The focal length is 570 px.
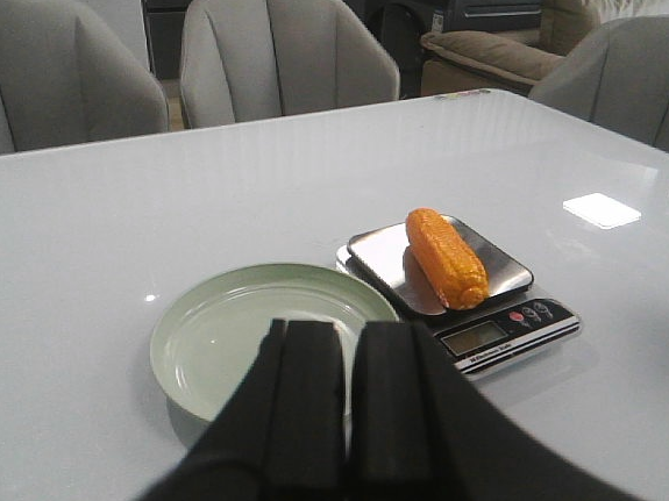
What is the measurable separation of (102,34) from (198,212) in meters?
0.563

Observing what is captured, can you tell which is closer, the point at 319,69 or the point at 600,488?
the point at 600,488

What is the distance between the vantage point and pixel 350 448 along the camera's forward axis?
0.280 ft

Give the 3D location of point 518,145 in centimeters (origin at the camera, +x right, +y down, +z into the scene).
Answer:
(29.3, -16.7, 89.8)

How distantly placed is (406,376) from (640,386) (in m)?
0.445

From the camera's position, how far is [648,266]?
2.012 ft

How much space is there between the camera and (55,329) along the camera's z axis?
1.645 ft

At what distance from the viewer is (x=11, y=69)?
101.9 cm

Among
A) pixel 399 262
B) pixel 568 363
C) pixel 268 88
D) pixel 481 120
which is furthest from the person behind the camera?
pixel 268 88

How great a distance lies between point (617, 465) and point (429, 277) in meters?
0.194

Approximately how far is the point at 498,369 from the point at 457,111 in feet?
2.263

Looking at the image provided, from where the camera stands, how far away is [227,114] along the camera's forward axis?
1188 millimetres

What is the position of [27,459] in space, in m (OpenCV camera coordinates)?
(-0.203, 0.139, 0.393)

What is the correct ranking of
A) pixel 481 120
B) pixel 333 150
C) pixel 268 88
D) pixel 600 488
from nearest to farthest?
pixel 600 488
pixel 333 150
pixel 481 120
pixel 268 88

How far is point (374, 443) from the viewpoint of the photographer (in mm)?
82

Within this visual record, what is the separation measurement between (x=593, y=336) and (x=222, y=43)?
3.104 ft

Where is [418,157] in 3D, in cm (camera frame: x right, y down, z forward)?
(12.6, -14.0, 84.8)

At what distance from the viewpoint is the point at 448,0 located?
6.540 feet

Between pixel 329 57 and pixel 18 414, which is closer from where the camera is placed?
pixel 18 414

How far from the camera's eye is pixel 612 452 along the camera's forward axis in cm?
40.9

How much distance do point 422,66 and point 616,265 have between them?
1571mm

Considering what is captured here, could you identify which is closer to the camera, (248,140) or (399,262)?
(399,262)

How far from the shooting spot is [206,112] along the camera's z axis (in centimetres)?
112.4
